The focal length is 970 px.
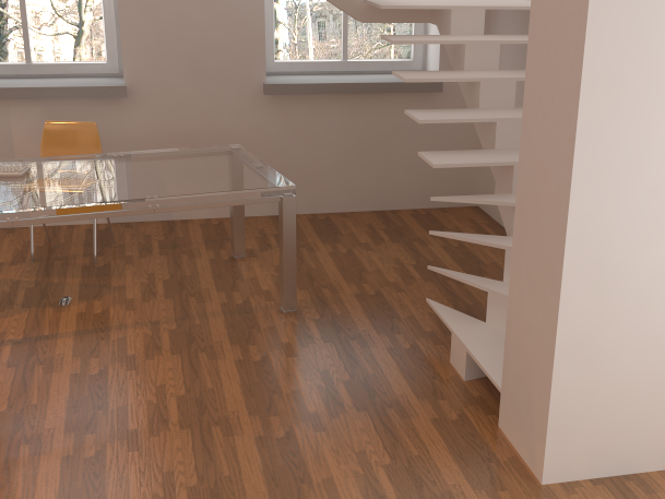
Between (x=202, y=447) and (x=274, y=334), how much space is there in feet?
4.02

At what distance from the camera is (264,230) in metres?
7.04

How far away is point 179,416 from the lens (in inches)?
173

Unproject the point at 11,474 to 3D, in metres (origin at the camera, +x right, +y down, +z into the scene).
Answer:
(-1.29, 0.91, 3.93)

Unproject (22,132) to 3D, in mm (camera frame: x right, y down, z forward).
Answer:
(-2139, -803, 6868)

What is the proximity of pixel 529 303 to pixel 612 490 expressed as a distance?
82 cm

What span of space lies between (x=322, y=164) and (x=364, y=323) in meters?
2.23

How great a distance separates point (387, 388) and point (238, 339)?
3.16 feet

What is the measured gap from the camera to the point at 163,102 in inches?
275

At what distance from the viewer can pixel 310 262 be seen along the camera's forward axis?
6.39 metres

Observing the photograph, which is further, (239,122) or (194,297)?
(239,122)

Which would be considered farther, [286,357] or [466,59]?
[466,59]

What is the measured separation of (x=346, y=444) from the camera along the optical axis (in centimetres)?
415

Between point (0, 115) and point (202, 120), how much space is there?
1.36 metres

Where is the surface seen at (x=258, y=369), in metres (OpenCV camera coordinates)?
(-0.37, 0.60, 4.85)

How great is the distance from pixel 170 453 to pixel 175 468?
13 centimetres

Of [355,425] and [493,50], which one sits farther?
[493,50]

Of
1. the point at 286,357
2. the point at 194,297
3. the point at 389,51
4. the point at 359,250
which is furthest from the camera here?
the point at 389,51

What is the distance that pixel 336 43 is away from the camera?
30.2 feet

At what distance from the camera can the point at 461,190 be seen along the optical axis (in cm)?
765

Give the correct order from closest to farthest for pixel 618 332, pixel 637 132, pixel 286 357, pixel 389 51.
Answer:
pixel 637 132
pixel 618 332
pixel 286 357
pixel 389 51

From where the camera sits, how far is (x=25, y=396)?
4.57m

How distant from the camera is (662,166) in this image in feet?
11.5
